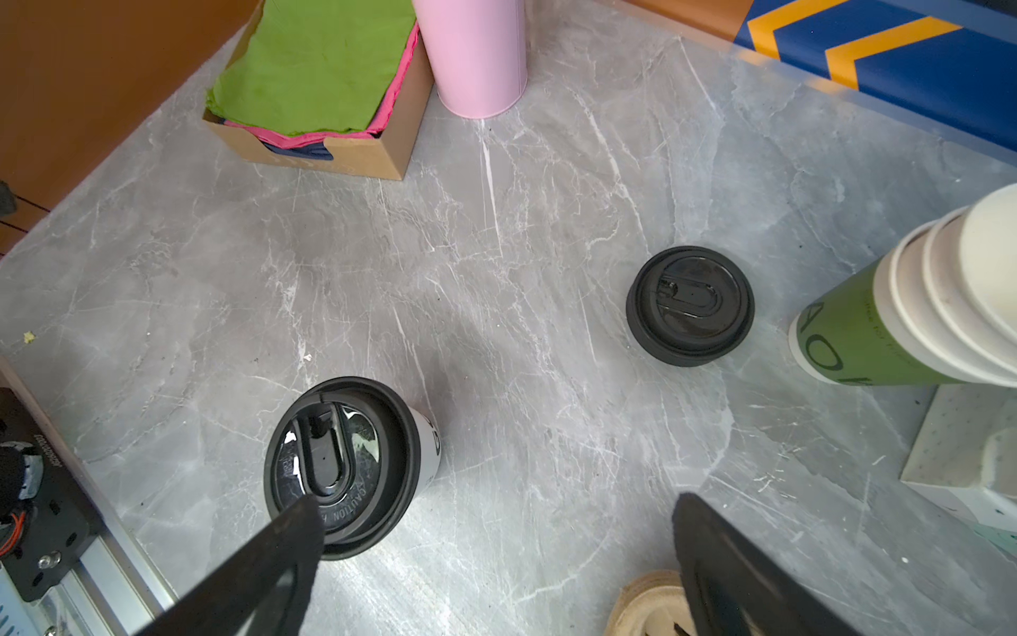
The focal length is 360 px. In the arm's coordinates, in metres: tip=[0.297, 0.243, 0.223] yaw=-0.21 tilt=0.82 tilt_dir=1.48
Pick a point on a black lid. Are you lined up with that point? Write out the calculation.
Black lid: pixel (690, 308)
Where the gripper would land if lowered vertically: (524, 465)
Offset right in the image: about 0.131 m
Offset up in the image: about 0.106 m
Image right, in the arm's axes = (cos(yaw), sin(yaw)) = (cos(-0.21), sin(-0.21)) = (0.978, -0.208)
Image up, in the arm's axes = (-sin(yaw), cos(yaw)) = (0.208, 0.978)
Move = offset right * image right + offset up * image up = 0.131 * (0.978, -0.208) + 0.106 * (0.208, 0.978) = (0.150, 0.076) m
Target = tip + move = (0.297, 0.243) + (0.150, 0.076) = (0.447, 0.319) m
Length of the move = sqrt(0.150^2 + 0.076^2) = 0.168 m
Lined up (within 0.02 m)? 0.168 >= 0.02, so no
